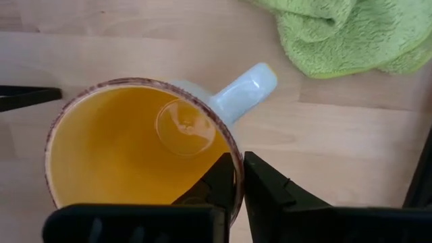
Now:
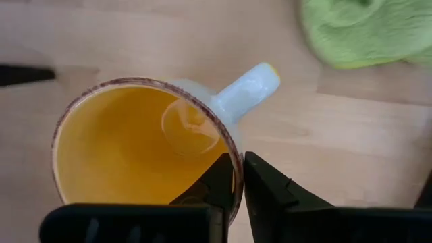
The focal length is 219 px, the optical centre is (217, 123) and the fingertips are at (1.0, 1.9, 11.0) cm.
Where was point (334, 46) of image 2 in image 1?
[309, 58]
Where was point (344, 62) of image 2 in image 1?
[321, 72]
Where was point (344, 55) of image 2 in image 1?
[320, 66]
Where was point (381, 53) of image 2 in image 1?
[354, 64]
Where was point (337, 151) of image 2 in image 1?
[324, 156]
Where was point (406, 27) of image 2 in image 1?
[372, 40]
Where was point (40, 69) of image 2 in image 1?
[47, 88]
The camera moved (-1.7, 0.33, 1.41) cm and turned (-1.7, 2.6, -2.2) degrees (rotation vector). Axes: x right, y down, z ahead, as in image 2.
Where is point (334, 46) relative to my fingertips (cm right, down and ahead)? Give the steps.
Same point in image 1: (309, 58)
Lens distortion: small
With the camera's turn undone = (309, 58) rotated by (1.7, -2.6, 2.2) degrees = (301, 55)
Disparity in x = 301 - 334 = -33 px
Pixels from centre = 301 - 217 = 84 px
Depth = (focal length * move right - pixels from centre * move ahead) / disparity = (219 * (-1.7) - 84 * 1.41) / (-33) = (-372.3 - 118.44) / (-33) = -490.74 / (-33) = 14.9 cm
Right of the camera = (x - centre x) * depth / focal length = (334 - 217) * 14.9 / 219 = 8.0 cm
Down from the camera = (y - centre y) * depth / focal length = (46 - 123) * 14.9 / 219 = -5.2 cm
From the fingertips = (right, down, depth) - fingertips = (8.0, -5.2, 14.9) - (1.0, 1.9, 11.0) = (7.0, -7.1, 3.9) cm
Between the fingers? no
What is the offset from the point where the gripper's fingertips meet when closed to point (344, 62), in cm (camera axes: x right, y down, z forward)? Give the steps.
Same point in image 1: (321, 72)
Lens distortion: small
With the camera's turn undone = (321, 72) rotated by (1.7, -2.6, 2.2) degrees = (312, 70)
Disparity in x = 312 - 344 = -32 px
Pixels from centre = 312 - 217 = 95 px
Depth = (focal length * move right - pixels from centre * move ahead) / disparity = (219 * (-1.7) - 95 * 1.41) / (-32) = (-372.3 - 133.95) / (-32) = -506.25 / (-32) = 15.8 cm
Right of the camera = (x - centre x) * depth / focal length = (344 - 217) * 15.8 / 219 = 9.2 cm
Down from the camera = (y - centre y) * depth / focal length = (62 - 123) * 15.8 / 219 = -4.4 cm
From the fingertips = (right, down, depth) - fingertips = (9.2, -4.4, 15.8) - (1.0, 1.9, 11.0) = (8.2, -6.3, 4.8) cm
Between the fingers? no
